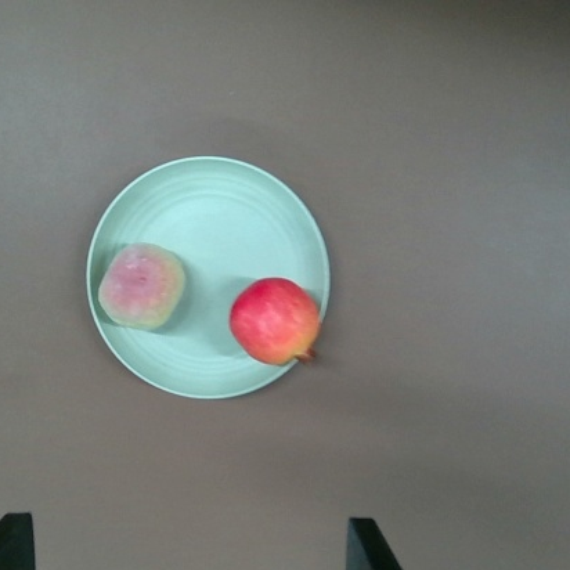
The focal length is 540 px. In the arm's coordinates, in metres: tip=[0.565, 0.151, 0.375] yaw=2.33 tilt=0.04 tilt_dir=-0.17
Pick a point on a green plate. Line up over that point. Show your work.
Green plate: at (206, 223)
Going straight down, the gripper lands at: (228, 341)
Offset right in the image ≈ -0.020 m
Offset up in the image ≈ 0.114 m
Image right, in the arm's axes = (cos(yaw), sin(yaw)) = (cos(2.33), sin(2.33)) = (-0.688, 0.725)
Image up, in the arm's axes = (-sin(yaw), cos(yaw)) = (-0.725, -0.688)
Move = offset right × image right + offset up × image up = -0.020 × (-0.688, 0.725) + 0.114 × (-0.725, -0.688) = (-0.069, -0.093) m
Goal = tip + move = (0.565, 0.151) + (-0.069, -0.093) = (0.496, 0.058) m
Length of the move = √((-0.069)² + (-0.093)²) = 0.116 m
Lined up before moving (within 0.02 m)? 0.116 ≥ 0.02, so no
